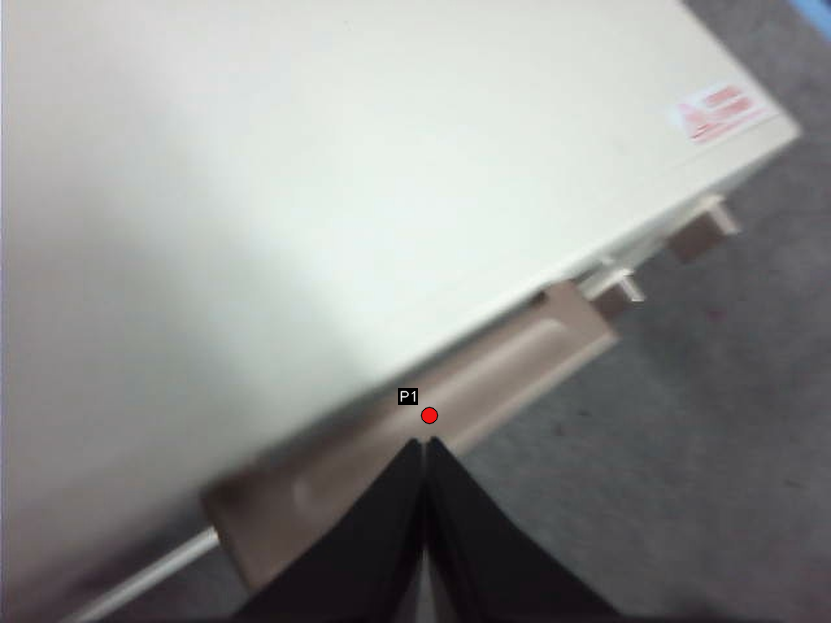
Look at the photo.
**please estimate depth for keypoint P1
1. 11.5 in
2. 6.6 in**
2

